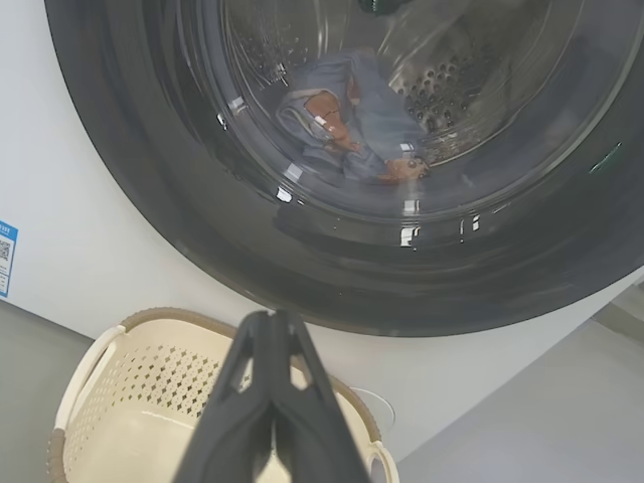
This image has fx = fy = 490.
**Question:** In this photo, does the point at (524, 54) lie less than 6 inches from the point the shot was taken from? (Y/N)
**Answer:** N

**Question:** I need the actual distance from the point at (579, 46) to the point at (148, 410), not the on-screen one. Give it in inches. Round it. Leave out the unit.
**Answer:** 21

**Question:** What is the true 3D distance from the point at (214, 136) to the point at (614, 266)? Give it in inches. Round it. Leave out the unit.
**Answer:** 13

